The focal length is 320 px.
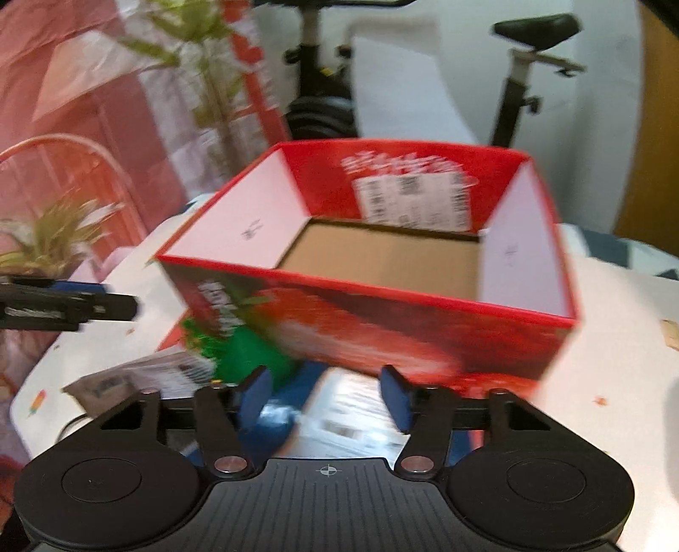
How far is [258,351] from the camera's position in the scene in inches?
9.55

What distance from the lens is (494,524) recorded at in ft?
0.130

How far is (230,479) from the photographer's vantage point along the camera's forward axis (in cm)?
5.7

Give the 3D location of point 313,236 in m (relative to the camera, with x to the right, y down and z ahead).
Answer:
(-0.016, -0.079, 0.414)

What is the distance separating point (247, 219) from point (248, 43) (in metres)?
0.630

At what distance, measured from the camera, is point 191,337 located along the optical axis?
34.2cm

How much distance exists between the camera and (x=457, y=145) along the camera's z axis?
0.283m

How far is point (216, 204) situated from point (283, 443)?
22.8 cm

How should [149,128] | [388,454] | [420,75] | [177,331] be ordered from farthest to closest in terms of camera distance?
[420,75], [149,128], [177,331], [388,454]

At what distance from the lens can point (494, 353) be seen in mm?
162

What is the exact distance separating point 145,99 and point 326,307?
0.565m

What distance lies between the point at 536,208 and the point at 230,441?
0.875 ft

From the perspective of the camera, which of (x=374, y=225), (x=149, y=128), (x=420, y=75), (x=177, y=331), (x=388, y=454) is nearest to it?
(x=388, y=454)

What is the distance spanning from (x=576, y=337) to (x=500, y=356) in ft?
0.552

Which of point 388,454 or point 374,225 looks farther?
point 374,225

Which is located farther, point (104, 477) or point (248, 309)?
point (248, 309)

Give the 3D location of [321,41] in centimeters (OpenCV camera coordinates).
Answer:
(-1.2, -73.0, 69.1)

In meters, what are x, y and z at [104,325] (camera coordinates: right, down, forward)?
(-0.331, 0.044, 0.388)

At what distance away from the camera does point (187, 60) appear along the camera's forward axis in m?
0.481

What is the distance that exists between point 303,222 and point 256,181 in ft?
0.322

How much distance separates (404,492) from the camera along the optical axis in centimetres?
5.3

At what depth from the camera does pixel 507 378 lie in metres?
0.175

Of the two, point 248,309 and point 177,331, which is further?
point 177,331
